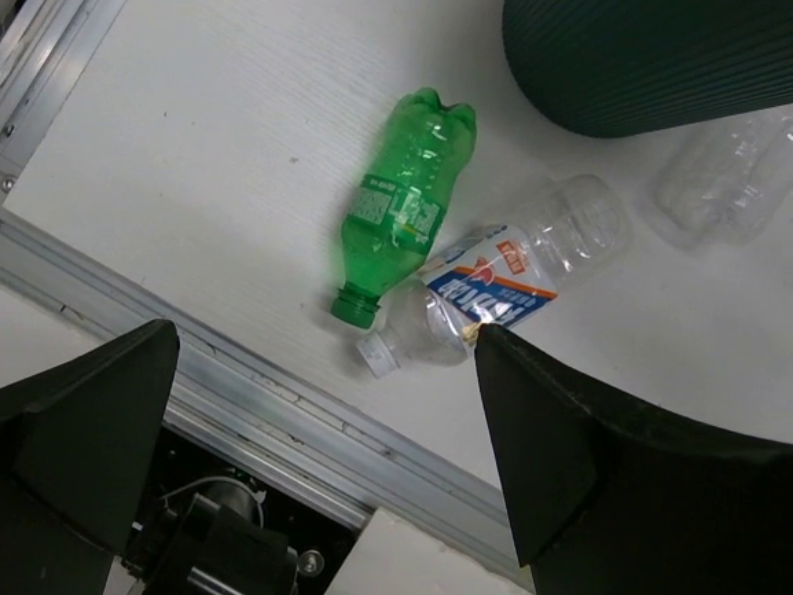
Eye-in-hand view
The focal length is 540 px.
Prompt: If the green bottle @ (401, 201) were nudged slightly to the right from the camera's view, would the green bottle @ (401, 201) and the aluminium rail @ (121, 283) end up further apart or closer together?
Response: Further apart.

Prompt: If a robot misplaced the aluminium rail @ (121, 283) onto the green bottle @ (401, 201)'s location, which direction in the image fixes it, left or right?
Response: Left.

